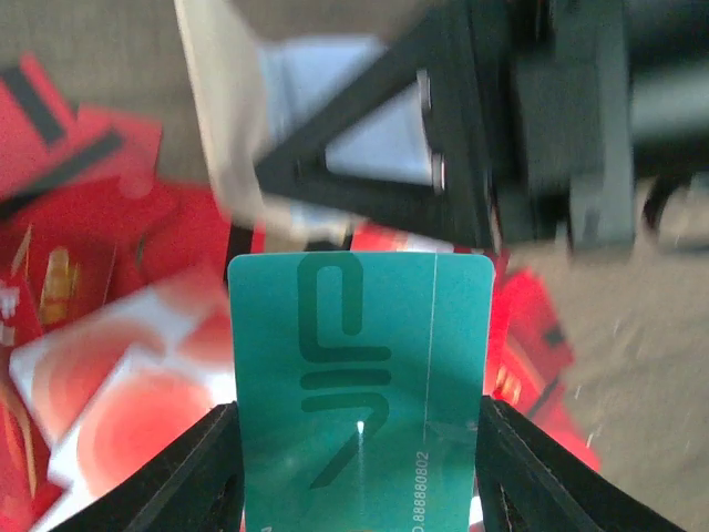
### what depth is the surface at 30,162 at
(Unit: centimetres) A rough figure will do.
approx. 19 cm

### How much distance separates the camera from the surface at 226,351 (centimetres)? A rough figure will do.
approx. 19 cm

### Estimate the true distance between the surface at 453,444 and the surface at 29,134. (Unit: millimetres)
approx. 219 mm

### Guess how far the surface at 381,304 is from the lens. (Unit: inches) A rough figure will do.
approx. 3 in

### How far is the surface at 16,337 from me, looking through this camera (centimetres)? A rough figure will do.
approx. 17 cm

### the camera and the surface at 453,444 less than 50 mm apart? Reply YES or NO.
NO

